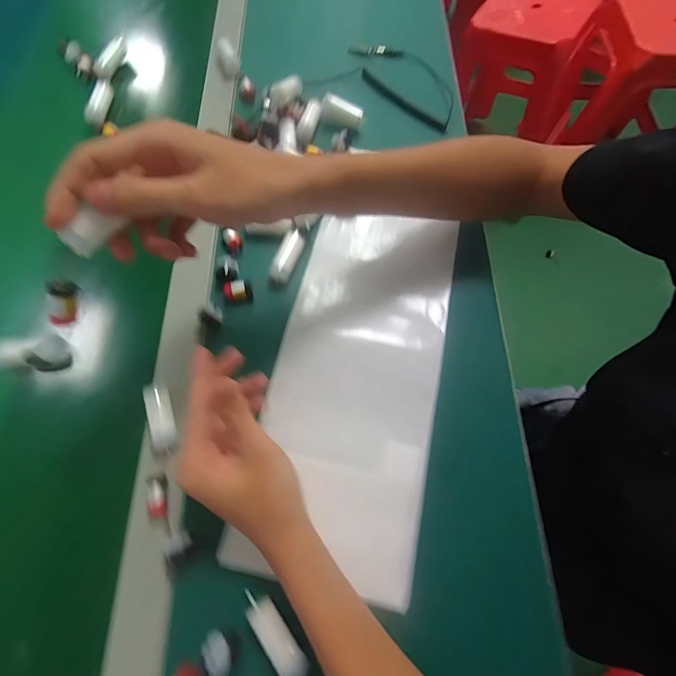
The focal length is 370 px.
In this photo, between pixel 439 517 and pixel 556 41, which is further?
pixel 556 41

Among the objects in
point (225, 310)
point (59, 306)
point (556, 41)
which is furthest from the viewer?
point (556, 41)

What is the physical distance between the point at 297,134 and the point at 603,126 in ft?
4.831

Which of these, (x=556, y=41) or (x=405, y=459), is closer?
(x=405, y=459)

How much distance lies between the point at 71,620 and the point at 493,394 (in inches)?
19.31

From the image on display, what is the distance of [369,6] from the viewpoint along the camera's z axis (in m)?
0.619

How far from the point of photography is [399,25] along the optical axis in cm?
64.1

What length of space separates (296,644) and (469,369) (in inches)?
11.19

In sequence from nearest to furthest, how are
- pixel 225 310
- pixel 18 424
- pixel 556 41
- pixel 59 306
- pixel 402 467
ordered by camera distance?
pixel 59 306 < pixel 402 467 < pixel 225 310 < pixel 18 424 < pixel 556 41

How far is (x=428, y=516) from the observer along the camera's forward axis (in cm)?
36.2

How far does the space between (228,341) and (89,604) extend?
329mm

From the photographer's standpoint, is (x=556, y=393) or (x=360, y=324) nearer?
(x=360, y=324)

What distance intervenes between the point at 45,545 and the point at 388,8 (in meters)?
0.912

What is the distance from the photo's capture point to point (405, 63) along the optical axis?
504 mm

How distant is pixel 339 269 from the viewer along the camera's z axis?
0.375 metres

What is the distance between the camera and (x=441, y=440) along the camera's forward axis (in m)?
0.387

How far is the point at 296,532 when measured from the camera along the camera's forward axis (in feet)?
0.803

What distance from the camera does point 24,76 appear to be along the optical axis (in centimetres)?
42.6

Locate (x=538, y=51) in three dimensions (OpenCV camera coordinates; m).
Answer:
(0.523, -0.748, 0.956)

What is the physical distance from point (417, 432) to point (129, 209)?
0.909 feet

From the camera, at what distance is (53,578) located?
0.386 metres

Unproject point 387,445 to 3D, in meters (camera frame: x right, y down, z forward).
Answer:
(0.044, 0.096, 0.324)

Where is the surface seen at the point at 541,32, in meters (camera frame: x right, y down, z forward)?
(0.496, -0.744, 0.891)
